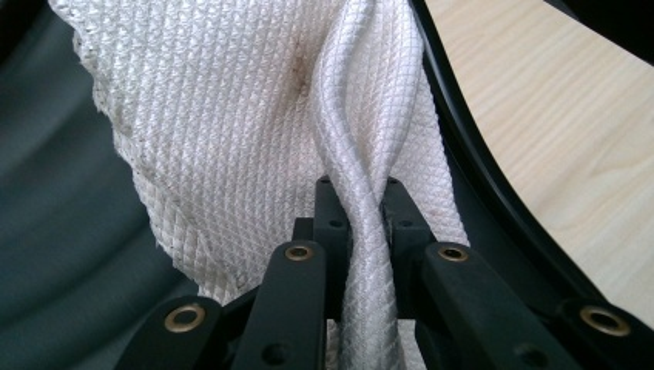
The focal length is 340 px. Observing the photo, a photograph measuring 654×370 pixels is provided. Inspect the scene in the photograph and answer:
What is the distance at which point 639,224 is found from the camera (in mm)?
272

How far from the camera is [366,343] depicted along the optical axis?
7.0 centimetres

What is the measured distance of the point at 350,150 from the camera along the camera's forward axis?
0.096 meters

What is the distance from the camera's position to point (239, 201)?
0.135 metres

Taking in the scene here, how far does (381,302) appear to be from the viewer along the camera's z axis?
7.5cm

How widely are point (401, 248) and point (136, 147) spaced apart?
0.331ft

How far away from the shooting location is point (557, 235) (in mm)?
272

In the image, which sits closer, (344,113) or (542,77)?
(344,113)

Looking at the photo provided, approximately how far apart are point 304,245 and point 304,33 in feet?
0.291

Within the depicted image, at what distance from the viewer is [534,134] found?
0.307m

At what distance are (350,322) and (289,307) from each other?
23 millimetres

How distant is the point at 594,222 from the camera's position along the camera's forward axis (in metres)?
0.274

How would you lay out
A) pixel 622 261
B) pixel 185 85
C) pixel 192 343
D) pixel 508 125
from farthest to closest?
1. pixel 508 125
2. pixel 622 261
3. pixel 185 85
4. pixel 192 343

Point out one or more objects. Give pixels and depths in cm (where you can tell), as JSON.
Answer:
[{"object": "white cloth", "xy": [230, 116], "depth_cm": 13.0}, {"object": "black tray", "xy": [68, 232]}]

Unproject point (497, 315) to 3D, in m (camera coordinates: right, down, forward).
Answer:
(0.028, 0.021, 0.054)

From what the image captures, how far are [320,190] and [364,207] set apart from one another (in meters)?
0.019

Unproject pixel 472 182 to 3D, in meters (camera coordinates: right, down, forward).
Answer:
(0.056, -0.001, 0.127)

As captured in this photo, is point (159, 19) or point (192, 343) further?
point (159, 19)
